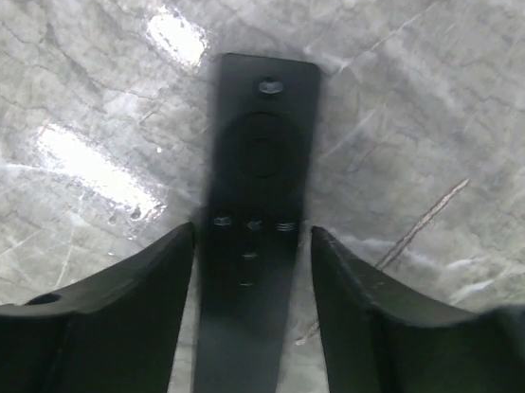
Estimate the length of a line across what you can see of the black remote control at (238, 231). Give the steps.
Real size ≈ 4.0 cm
Edges: (200, 226), (298, 240)
Size in the image = √((298 − 200)² + (240 − 226)²) = 99 px
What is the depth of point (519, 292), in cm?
17.1
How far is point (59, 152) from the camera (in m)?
0.139
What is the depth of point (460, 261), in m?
0.164
